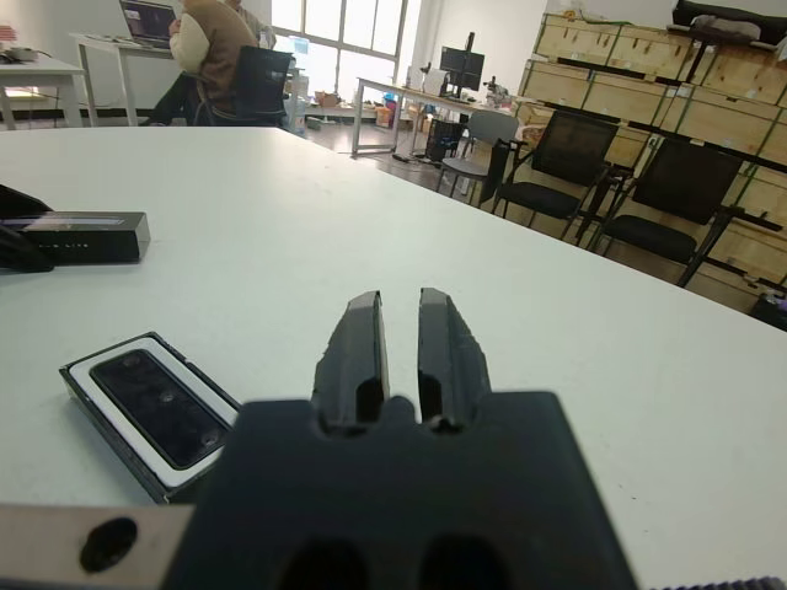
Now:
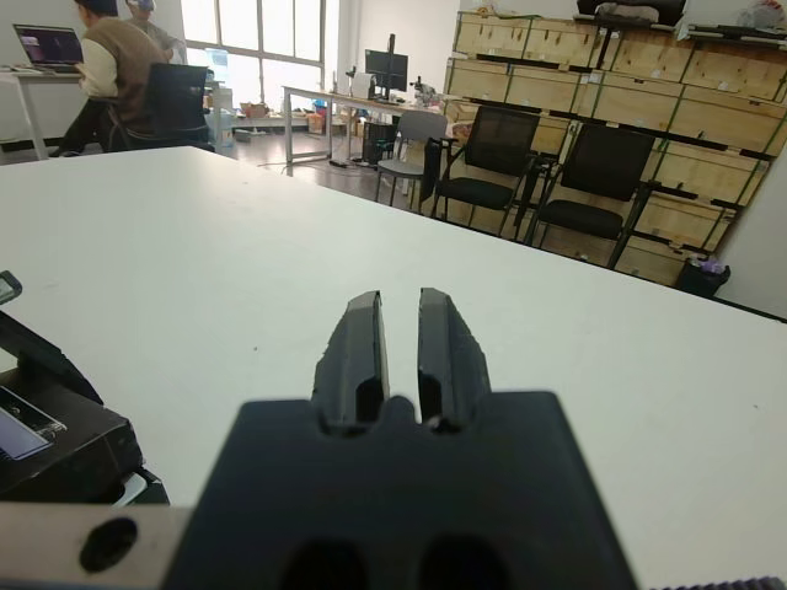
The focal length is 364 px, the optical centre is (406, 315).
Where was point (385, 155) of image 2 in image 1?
[448, 153]
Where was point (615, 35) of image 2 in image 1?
[710, 49]
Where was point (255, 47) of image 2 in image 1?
[335, 37]
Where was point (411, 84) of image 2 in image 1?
[484, 83]
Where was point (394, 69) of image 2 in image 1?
[469, 68]
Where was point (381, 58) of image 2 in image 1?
[458, 56]
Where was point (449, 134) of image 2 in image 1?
[518, 137]
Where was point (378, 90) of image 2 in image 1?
[450, 88]
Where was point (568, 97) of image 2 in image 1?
[651, 109]
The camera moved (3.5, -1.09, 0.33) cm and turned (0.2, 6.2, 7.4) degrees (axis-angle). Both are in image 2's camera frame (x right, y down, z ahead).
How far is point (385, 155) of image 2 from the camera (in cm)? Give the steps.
In image 1: (448, 153)
Lens distortion: small
Without the rotation = (448, 153) rotated by (-0.2, -6.2, -7.4) degrees = (388, 154)
Disparity in x = 388 - 385 = 3 px, too small to triangulate
Depth ≈ 430.1 cm
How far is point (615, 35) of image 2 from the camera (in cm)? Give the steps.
In image 1: (710, 49)
Lens distortion: too large to triangulate
Depth ≈ 239.7 cm
